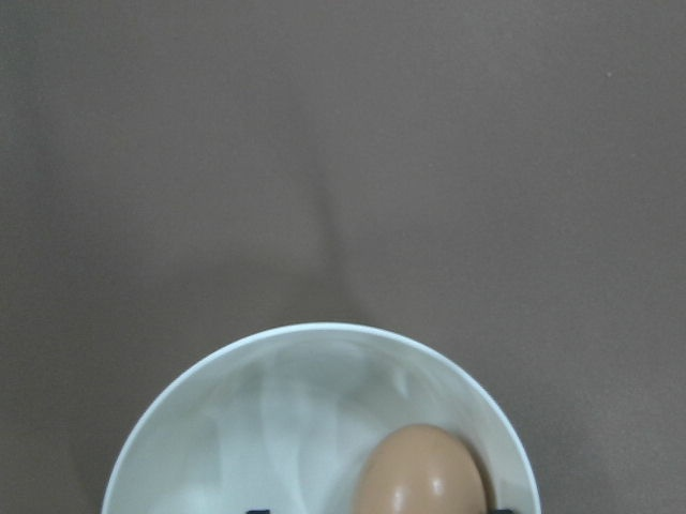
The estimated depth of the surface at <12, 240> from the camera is 0.18 m.
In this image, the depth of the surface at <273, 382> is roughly 0.18 m.
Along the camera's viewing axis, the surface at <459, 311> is 0.19 m out.
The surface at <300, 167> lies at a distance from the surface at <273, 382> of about 0.08 m.
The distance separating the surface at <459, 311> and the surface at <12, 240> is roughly 0.16 m.
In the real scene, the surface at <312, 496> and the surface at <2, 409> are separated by 0.12 m, point to point.
